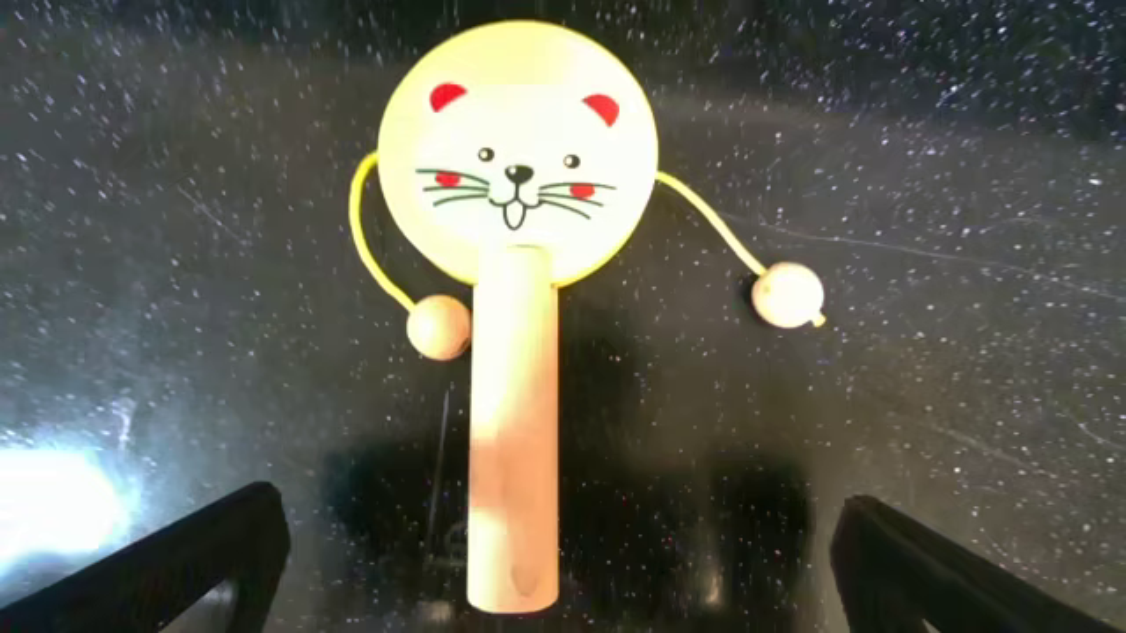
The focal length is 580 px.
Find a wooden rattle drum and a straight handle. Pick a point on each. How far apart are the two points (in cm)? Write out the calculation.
Wooden rattle drum: pixel (519, 159), depth ≈ 10.1 cm
Straight handle: pixel (512, 438), depth ≈ 9.5 cm
Gap in the image plane ≈ 4.8 cm
Depth gap = 10.1 - 9.5 = 0.6 cm
Total distance = sqrt(gap in the image plane^2 + depth gap^2) = sqrt(4.8^2 + 0.6^2) = 4.8 cm
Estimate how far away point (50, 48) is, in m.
0.11
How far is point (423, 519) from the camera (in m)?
0.11
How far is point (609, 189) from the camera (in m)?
0.10
